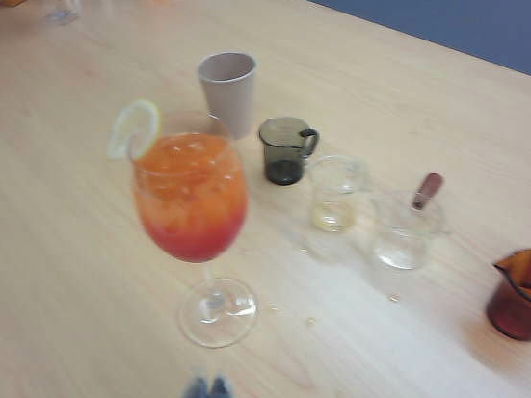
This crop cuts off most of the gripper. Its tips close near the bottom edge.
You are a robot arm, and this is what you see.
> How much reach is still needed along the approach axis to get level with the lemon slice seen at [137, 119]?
Roughly 21.0 cm.
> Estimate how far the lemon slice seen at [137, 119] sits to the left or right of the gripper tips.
6.9 cm left.
